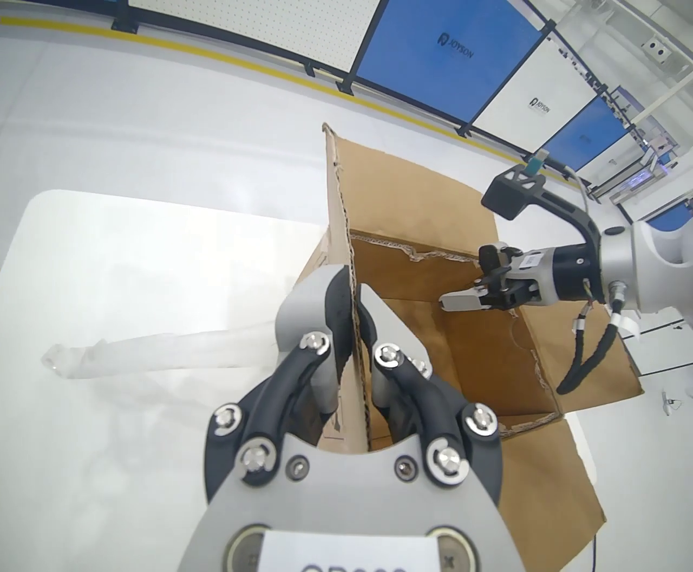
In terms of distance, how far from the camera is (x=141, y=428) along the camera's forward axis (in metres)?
0.264

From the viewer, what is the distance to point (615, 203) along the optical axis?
16.772 feet

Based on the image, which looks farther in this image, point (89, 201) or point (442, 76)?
point (442, 76)

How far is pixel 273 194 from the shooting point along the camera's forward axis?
50.56 inches

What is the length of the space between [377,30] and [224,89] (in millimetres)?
1194

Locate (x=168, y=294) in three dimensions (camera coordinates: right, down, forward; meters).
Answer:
(-0.243, 0.010, 0.332)

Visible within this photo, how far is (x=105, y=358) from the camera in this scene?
275mm

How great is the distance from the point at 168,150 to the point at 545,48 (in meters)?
3.161

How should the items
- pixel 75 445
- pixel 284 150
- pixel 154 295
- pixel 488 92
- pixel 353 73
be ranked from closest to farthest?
1. pixel 75 445
2. pixel 154 295
3. pixel 284 150
4. pixel 353 73
5. pixel 488 92

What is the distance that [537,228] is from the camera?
264.0 cm

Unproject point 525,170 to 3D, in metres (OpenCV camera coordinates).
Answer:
(0.162, -0.110, 0.237)

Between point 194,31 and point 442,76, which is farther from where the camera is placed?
point 442,76

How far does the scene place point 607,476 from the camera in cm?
148.2

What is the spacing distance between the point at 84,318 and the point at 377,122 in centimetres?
231.9

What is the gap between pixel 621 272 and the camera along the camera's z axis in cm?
20.3

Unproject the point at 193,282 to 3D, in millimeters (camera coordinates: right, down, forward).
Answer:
(-221, -6, 351)

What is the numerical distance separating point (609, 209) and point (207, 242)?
700.6 cm

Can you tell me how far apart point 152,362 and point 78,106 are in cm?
148.6

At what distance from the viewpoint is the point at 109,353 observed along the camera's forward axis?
27.9cm

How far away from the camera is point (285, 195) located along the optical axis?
131.9 cm

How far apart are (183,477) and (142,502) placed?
4.1cm

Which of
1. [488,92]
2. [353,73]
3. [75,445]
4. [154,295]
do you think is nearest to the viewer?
[75,445]

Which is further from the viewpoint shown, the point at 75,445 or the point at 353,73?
the point at 353,73
